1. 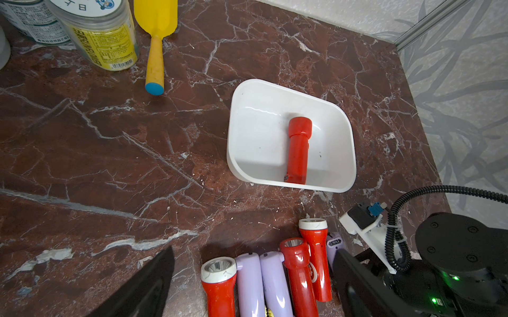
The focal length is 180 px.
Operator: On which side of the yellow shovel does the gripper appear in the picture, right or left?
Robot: right
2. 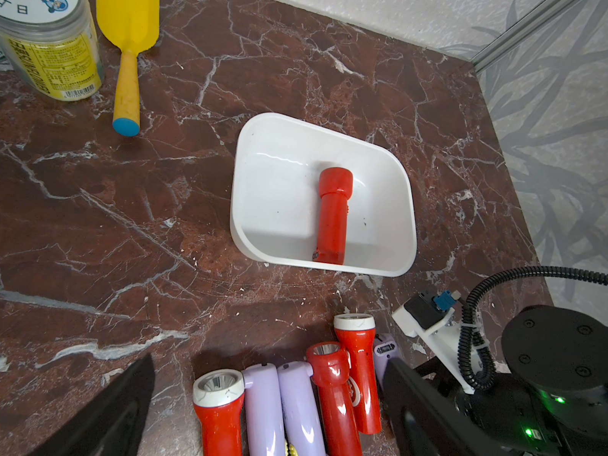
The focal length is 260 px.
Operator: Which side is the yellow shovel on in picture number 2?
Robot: left
